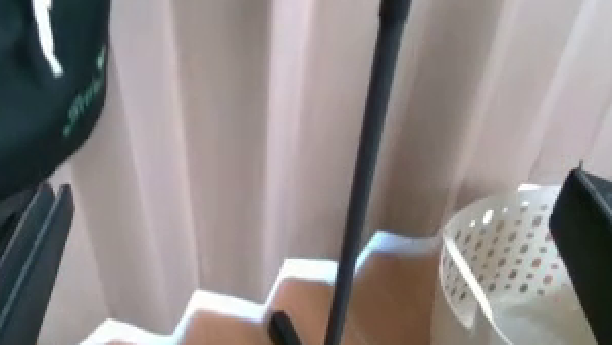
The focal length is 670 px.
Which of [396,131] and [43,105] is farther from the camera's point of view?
[396,131]

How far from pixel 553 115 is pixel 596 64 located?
0.368 feet

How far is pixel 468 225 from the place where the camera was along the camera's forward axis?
3.476ft

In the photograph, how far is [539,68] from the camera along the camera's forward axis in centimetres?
115.6

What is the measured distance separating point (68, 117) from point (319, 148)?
0.55 metres

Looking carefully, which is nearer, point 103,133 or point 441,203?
point 103,133

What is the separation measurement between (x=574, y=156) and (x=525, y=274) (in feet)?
1.05

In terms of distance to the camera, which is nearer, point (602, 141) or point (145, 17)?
point (145, 17)

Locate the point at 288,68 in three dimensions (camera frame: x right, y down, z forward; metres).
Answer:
(-0.025, -0.143, 0.939)

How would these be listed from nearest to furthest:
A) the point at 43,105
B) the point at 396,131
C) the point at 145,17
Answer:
the point at 43,105, the point at 145,17, the point at 396,131

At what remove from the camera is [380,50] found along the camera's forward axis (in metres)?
0.62

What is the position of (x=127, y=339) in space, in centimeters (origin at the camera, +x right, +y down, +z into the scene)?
(-32.6, 30.5, 117.8)

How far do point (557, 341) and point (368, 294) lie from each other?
0.35 meters

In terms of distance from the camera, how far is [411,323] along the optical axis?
4.183 feet

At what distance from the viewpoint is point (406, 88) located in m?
1.09

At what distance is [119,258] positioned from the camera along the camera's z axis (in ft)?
3.43

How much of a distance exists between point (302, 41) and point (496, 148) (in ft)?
1.59

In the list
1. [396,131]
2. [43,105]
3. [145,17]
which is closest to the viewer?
[43,105]

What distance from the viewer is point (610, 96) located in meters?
1.29

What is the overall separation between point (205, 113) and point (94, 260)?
0.32 m

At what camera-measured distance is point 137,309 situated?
1.14 meters

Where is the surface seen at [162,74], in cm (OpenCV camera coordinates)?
(-19.2, -13.0, 89.0)

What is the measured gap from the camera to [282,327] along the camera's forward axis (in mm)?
1203
